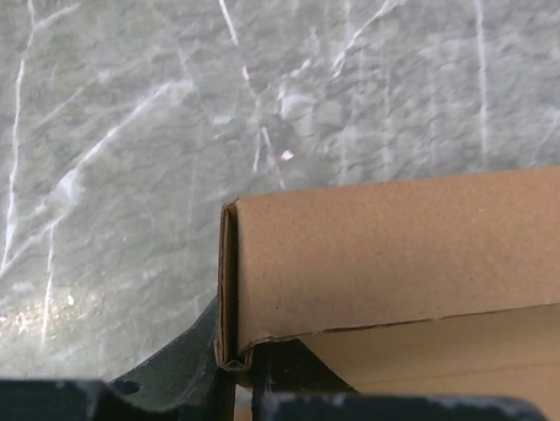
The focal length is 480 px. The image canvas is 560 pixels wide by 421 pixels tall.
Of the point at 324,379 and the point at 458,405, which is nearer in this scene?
the point at 458,405

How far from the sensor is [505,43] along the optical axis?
0.366 metres

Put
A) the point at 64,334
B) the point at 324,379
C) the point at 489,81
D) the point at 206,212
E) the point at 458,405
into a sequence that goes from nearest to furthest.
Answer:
the point at 458,405 < the point at 324,379 < the point at 64,334 < the point at 206,212 < the point at 489,81

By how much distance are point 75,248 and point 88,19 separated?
13.4 cm

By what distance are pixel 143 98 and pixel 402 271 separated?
21.8 centimetres

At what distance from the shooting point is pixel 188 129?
27.4 centimetres

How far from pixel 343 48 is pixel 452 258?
25.4cm

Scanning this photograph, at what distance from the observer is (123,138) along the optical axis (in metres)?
0.261

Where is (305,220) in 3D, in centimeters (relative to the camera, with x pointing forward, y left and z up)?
(9.4, -0.5, -0.2)

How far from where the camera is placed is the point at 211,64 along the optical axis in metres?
0.290

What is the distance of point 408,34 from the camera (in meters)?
0.342

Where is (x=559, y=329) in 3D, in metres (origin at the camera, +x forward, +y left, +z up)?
(0.206, -0.121, -0.052)

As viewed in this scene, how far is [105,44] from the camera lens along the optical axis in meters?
0.275

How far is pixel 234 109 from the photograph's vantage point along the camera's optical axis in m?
0.286

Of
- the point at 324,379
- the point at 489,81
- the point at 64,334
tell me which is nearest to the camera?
the point at 324,379

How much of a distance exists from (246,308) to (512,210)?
0.061 meters

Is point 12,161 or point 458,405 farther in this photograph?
point 12,161

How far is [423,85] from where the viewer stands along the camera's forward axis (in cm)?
33.2

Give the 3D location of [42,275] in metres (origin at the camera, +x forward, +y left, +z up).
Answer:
(0.229, 0.116, -0.032)

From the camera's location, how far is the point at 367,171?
0.981 feet

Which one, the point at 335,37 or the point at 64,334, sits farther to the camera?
the point at 335,37

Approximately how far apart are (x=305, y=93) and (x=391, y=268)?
226 mm
